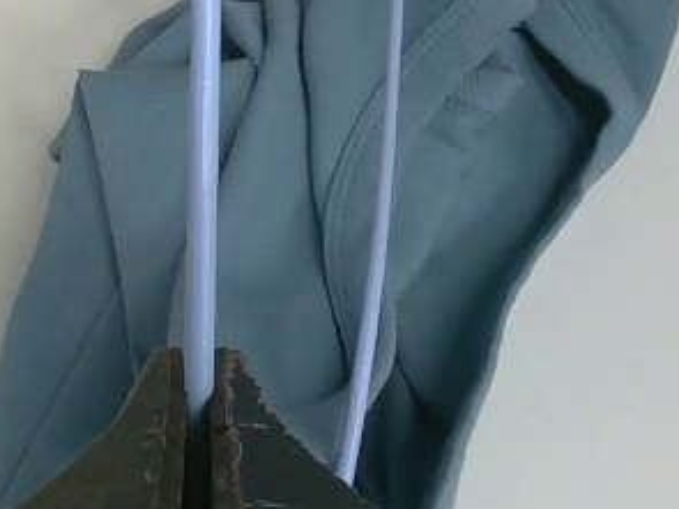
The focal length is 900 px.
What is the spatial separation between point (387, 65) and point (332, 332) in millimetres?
84

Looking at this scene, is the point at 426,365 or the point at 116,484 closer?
the point at 116,484

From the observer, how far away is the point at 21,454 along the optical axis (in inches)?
10.85

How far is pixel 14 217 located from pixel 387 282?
0.450 feet

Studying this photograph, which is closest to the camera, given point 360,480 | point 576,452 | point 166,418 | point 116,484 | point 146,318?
point 116,484

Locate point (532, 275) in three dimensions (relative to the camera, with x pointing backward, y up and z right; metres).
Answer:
(-0.329, -0.007, 0.067)

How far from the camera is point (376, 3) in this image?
0.288 meters

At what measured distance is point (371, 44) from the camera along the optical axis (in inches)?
11.25

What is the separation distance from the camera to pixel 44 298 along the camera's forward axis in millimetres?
279

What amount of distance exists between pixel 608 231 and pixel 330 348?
0.394ft

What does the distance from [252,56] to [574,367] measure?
153 millimetres

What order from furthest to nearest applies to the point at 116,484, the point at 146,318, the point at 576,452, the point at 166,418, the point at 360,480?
the point at 576,452
the point at 360,480
the point at 146,318
the point at 166,418
the point at 116,484

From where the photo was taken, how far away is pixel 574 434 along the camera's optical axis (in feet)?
1.044

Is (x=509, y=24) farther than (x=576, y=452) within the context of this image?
No

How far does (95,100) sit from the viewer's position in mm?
279

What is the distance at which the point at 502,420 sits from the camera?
1.039ft

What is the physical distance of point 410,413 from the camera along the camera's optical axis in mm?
303

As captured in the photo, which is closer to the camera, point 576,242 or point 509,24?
point 509,24

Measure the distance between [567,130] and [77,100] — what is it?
0.565 feet

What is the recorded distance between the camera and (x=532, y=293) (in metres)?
0.327

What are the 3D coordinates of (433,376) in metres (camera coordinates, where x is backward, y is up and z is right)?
(-0.303, -0.040, 0.030)

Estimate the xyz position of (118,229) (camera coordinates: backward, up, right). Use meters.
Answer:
(-0.270, 0.008, -0.068)

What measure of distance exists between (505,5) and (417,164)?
0.179ft
